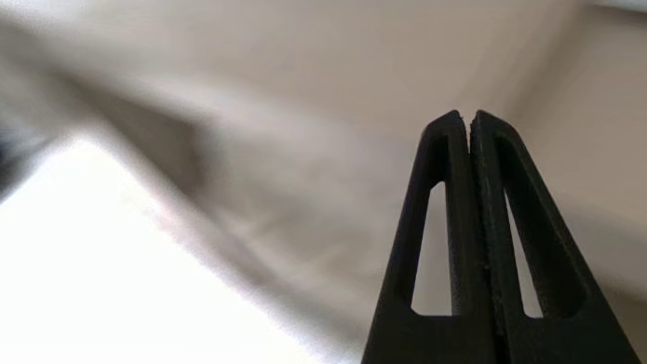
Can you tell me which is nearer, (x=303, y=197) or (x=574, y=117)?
(x=574, y=117)

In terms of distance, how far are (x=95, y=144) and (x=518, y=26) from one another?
0.960 m

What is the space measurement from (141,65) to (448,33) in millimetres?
321

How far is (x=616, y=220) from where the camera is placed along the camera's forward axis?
298 millimetres

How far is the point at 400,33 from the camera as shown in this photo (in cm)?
47.3

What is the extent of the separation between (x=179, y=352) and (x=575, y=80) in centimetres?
140.4

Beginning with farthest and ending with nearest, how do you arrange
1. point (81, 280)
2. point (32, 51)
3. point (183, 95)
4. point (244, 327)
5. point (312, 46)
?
point (81, 280)
point (244, 327)
point (32, 51)
point (183, 95)
point (312, 46)

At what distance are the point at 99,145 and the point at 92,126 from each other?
114 millimetres

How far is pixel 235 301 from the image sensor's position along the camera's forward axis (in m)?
1.580

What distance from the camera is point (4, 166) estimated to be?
91.49 inches

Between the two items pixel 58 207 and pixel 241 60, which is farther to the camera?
pixel 58 207

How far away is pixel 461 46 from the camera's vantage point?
431 mm

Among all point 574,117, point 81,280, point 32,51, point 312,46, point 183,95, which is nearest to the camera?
point 574,117

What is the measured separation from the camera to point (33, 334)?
184.2 cm

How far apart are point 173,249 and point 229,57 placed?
130.4 cm

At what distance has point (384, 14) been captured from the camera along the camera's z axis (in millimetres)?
498

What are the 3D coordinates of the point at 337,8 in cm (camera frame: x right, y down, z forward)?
(1.3, -15.3, 53.4)

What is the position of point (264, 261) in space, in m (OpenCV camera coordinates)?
(-0.098, 0.136, 1.079)

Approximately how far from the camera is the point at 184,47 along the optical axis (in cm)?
60.6

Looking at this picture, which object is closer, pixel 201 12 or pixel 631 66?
pixel 631 66

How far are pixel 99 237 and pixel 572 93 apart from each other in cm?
180.5

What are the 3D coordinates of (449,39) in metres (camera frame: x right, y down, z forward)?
(0.093, -0.107, 0.442)

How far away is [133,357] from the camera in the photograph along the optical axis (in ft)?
5.358
